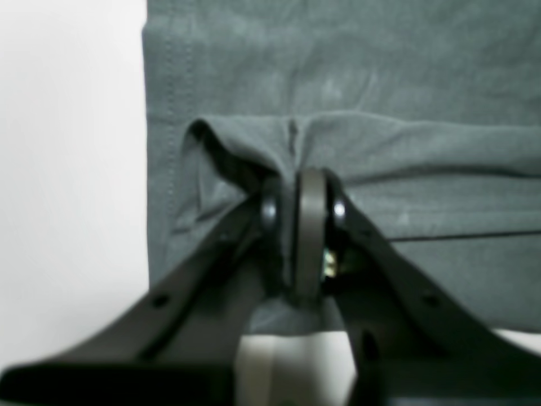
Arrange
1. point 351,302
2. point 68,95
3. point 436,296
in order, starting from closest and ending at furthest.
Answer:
point 436,296
point 351,302
point 68,95

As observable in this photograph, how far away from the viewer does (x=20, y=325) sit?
0.133m

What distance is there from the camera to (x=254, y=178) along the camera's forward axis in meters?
0.120

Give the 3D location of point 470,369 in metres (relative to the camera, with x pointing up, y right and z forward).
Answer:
(-0.023, 0.028, 0.040)

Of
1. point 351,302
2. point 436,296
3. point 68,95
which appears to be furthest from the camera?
point 68,95

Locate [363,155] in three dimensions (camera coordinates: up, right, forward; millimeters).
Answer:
(19, 37, 119)

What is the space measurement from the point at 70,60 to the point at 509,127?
0.580ft

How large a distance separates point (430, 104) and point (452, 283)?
0.258ft

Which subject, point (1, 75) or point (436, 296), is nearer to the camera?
point (436, 296)

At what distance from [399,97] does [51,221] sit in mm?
147

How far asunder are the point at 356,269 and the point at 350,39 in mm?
91

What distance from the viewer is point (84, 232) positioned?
0.127 metres

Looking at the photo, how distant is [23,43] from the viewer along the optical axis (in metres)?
0.119

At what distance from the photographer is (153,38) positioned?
0.117m

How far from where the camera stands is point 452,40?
12.0 cm

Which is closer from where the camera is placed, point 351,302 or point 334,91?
point 351,302

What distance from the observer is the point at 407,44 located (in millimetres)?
120

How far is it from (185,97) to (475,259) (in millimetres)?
139

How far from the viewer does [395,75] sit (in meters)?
0.122

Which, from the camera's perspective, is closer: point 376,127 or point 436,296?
point 436,296

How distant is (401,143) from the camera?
0.396 feet

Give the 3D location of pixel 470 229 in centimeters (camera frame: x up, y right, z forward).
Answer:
(-1.2, 8.7, 12.5)

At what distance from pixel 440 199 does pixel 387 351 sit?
8.1 centimetres
